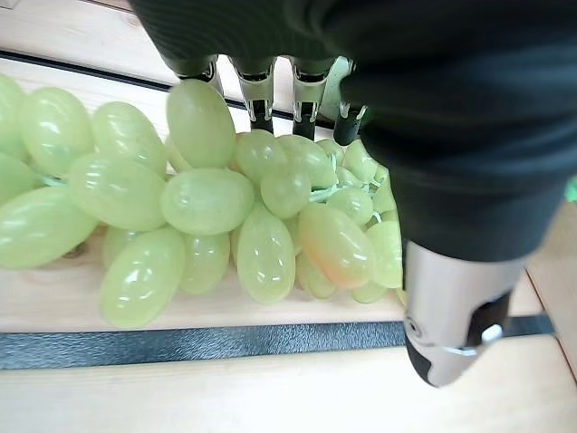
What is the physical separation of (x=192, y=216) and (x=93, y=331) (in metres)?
0.062

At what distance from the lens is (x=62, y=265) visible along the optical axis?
0.111 meters

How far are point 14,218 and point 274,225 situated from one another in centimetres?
7.7

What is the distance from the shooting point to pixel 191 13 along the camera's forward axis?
2.70 inches

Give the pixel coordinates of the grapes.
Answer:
(207, 199)

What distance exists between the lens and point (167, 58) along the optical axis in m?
0.095

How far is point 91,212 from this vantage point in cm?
8.9

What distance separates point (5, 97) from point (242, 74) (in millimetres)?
84

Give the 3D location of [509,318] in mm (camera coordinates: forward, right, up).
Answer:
(190, 153, -71)

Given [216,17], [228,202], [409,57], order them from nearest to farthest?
[409,57] < [216,17] < [228,202]

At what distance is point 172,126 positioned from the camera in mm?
99

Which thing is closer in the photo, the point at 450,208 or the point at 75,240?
the point at 450,208

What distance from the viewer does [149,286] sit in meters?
0.086

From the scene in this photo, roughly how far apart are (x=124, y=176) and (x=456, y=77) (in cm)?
8.8

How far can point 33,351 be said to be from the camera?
0.098 meters

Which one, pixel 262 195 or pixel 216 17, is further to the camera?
pixel 262 195

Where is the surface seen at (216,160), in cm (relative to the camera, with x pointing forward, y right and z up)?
(10.3, -2.6, 2.0)

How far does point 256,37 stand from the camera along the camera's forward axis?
0.077 meters
